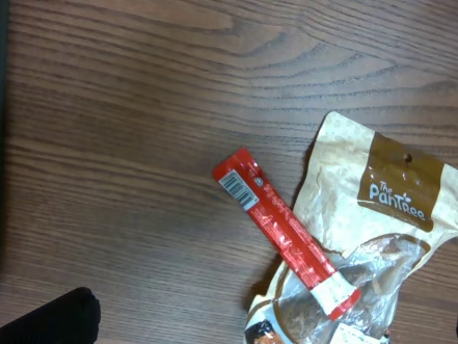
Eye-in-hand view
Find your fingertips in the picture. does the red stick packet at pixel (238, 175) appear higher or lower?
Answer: The red stick packet at pixel (238, 175) is higher in the picture.
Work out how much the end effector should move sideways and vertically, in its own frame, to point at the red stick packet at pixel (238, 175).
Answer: You'd move 2.8 cm to the left and 3.7 cm down.
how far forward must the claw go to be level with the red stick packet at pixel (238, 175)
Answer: Estimated 17.7 cm.
